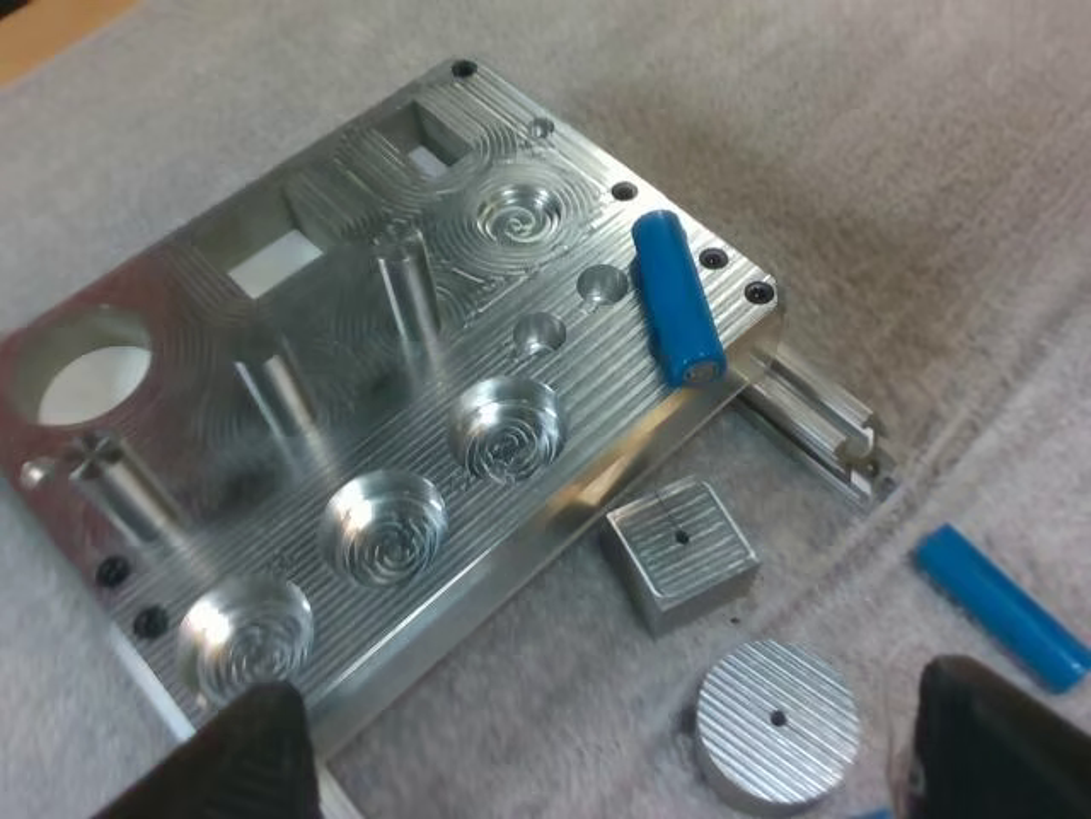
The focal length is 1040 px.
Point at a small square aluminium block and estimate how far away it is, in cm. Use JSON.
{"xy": [681, 550], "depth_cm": 35.1}
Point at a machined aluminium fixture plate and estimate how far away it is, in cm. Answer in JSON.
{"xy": [428, 393], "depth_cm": 35.3}
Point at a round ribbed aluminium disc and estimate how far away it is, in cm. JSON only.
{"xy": [778, 722], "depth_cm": 32.2}
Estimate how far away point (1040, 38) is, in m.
0.517
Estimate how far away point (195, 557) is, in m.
0.325
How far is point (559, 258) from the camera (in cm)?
38.2
